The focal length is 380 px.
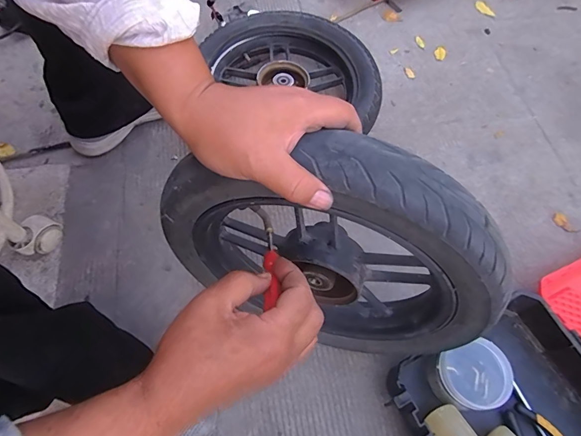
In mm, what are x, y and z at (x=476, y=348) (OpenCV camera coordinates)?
(258, 182, 531)

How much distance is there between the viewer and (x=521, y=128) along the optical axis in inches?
29.31

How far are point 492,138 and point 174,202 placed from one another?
650mm

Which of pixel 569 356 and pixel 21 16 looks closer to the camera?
pixel 569 356

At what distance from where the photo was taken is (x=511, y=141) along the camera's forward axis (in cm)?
73.4

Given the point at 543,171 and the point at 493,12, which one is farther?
the point at 493,12

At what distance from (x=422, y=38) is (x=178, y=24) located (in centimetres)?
77.3

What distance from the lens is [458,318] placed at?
14.17 inches

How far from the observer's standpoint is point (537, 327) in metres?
0.537

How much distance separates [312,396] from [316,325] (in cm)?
28.2

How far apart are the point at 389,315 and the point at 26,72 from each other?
2.801ft

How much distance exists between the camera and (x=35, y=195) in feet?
2.113

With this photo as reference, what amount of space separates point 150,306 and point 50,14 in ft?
1.319

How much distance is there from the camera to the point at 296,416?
0.496 m

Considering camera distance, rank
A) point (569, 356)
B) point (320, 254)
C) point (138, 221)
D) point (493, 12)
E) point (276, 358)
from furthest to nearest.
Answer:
point (493, 12) > point (138, 221) > point (569, 356) > point (320, 254) > point (276, 358)

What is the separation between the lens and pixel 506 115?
0.760 metres

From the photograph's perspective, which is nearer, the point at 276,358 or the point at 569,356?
the point at 276,358

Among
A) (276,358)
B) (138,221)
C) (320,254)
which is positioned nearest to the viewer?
(276,358)

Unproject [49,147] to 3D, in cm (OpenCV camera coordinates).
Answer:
(-43.5, -12.7, 68.8)

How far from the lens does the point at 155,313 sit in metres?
0.547

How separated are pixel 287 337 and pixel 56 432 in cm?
14.2

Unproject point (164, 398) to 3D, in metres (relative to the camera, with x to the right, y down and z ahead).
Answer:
(-0.076, 0.108, 0.229)

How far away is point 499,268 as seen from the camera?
28.9 centimetres
